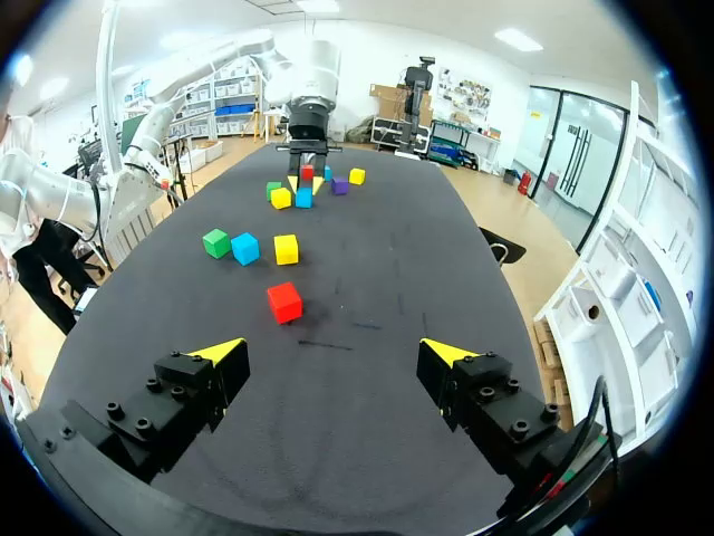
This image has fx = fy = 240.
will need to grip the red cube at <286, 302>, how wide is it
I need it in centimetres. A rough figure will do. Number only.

3

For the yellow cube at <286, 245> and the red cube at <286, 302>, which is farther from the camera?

yellow cube

